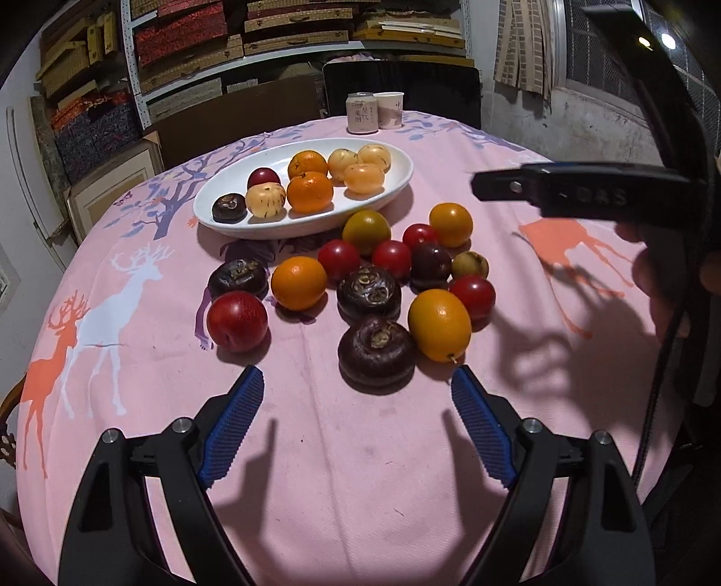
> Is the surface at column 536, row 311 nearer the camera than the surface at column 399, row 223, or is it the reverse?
surface at column 536, row 311
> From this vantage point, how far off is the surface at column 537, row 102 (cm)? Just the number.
101.6
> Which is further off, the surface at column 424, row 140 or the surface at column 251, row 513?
surface at column 424, row 140
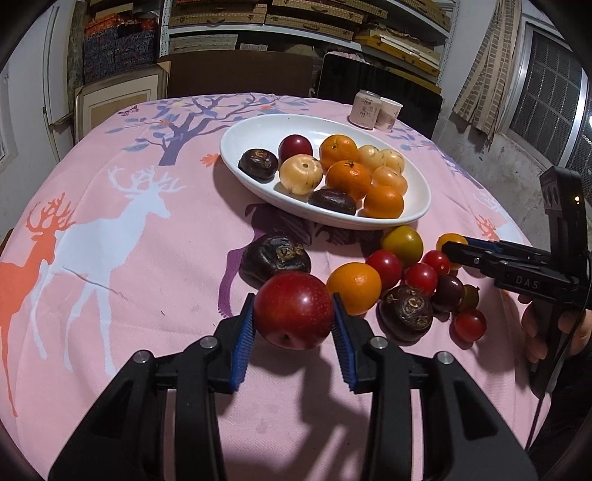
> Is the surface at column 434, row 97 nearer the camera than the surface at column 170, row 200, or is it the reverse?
surface at column 170, row 200
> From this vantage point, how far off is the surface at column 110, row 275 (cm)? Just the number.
12.8
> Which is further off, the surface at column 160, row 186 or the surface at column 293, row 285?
surface at column 160, row 186
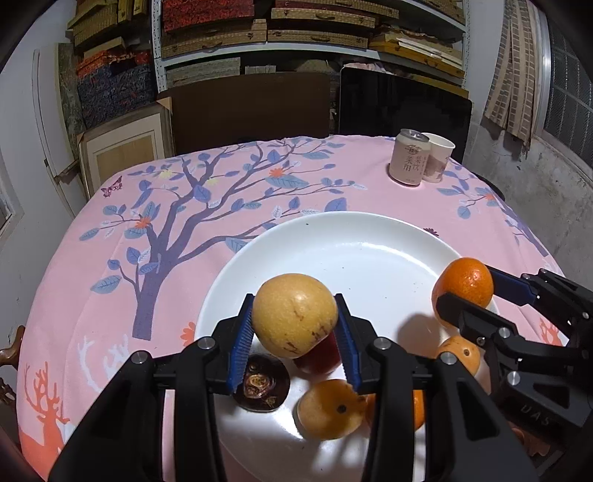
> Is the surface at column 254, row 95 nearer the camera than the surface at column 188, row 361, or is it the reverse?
surface at column 188, row 361
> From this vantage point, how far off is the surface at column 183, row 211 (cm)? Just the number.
29.2
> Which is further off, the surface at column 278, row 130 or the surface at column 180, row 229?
surface at column 278, row 130
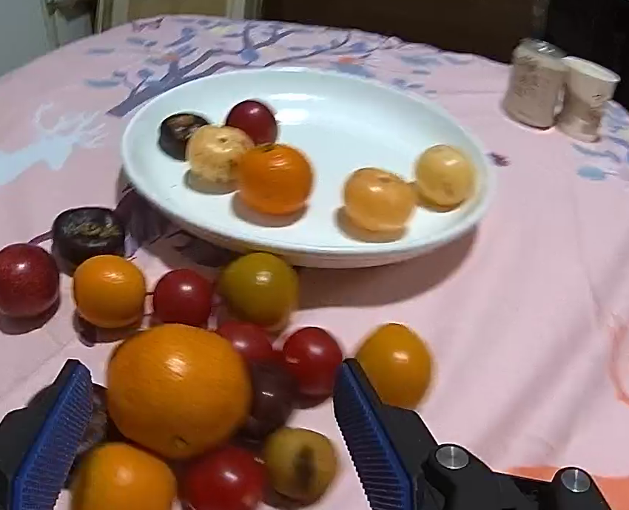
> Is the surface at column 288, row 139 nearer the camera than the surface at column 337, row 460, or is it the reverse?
surface at column 337, row 460
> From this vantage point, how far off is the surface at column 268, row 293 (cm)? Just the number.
19.9
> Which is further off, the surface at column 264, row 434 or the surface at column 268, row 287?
surface at column 268, row 287
